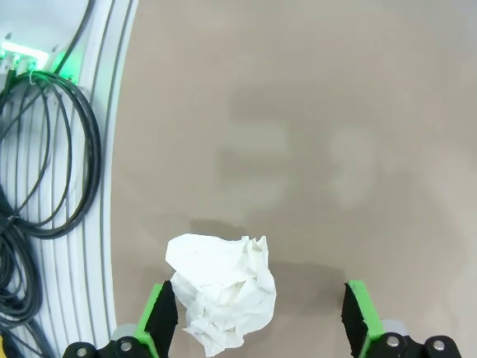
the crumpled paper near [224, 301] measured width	4.4 cm
